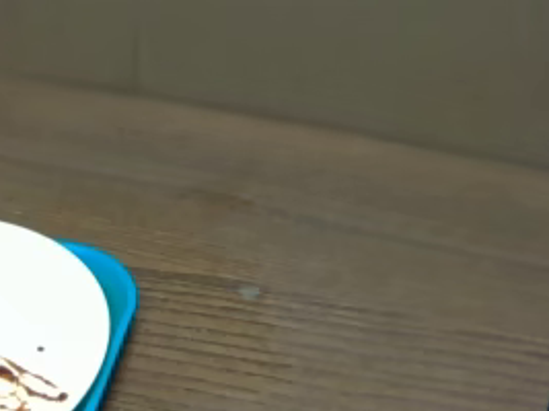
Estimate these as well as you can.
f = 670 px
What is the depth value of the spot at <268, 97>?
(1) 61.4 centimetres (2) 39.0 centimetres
1
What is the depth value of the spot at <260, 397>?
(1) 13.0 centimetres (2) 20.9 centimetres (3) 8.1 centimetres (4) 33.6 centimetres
4
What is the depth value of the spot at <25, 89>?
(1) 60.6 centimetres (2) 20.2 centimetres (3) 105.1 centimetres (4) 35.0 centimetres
1
